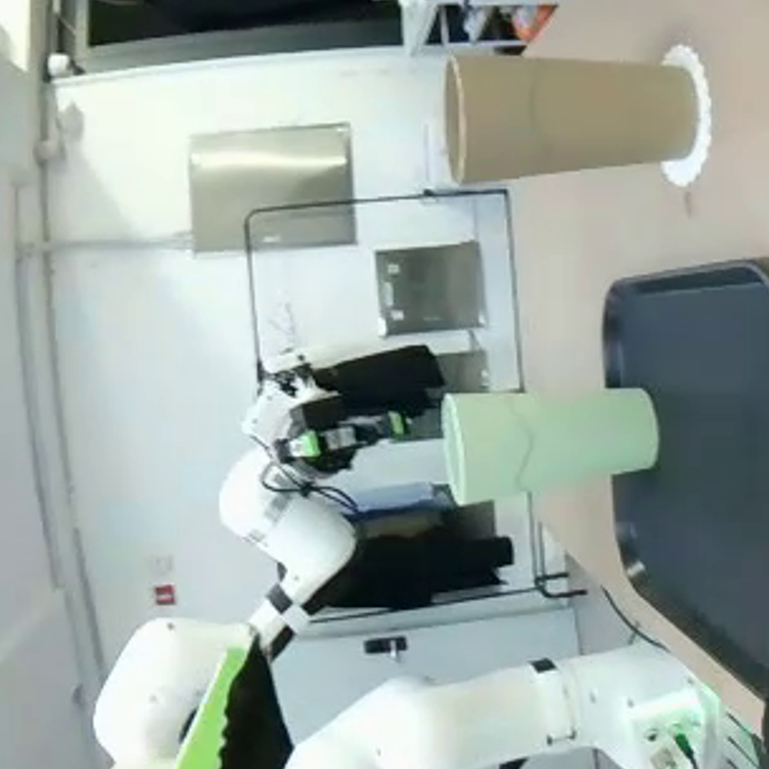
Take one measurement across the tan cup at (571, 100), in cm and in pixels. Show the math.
Actual size ≈ 7.0 cm
Edges: (571, 61), (571, 170)
Size in the image = 170 − 61 = 109 px
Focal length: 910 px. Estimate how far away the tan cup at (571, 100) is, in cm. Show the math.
Distance from the camera = focal length × actual size ÷ size in the image = 910 × 7.0 ÷ 109 = 58.4 cm
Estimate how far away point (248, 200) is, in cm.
415.3
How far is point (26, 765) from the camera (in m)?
3.109
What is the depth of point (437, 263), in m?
4.323
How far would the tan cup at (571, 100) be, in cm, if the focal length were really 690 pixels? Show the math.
Distance from the camera = focal length × actual size ÷ size in the image = 690 × 7.0 ÷ 109 = 44.3 cm
